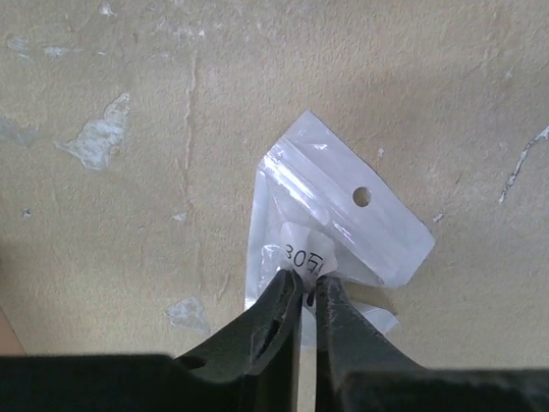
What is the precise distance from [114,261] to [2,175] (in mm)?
45

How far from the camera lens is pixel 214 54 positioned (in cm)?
12.6

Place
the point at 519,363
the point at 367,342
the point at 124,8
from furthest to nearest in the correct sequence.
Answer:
the point at 519,363 > the point at 124,8 > the point at 367,342

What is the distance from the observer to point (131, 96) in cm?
13.5

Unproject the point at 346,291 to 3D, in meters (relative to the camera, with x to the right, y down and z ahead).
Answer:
(0.025, 0.029, 0.150)

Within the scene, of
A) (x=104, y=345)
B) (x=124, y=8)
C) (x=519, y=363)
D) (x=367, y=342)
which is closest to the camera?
(x=367, y=342)

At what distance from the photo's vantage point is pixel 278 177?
0.448 feet

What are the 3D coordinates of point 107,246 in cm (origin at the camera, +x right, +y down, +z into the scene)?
(-5.8, 1.4, 16.2)

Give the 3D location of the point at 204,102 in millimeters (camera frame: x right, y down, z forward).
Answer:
(-20, -30, 132)

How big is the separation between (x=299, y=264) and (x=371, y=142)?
4.5 centimetres

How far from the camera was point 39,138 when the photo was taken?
0.148 m

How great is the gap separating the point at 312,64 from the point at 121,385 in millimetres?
104

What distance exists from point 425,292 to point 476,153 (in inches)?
2.03

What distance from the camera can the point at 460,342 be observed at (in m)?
0.152

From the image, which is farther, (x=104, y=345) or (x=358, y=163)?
(x=104, y=345)

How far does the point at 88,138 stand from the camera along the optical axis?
145mm

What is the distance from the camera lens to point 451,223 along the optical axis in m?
0.133

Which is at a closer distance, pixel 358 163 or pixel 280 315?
pixel 280 315

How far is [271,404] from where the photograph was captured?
0.064 meters

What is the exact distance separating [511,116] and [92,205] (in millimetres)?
136

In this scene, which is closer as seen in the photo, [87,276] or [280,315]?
[280,315]

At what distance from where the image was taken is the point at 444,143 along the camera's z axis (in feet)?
0.402

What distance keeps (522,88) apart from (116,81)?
0.379 feet
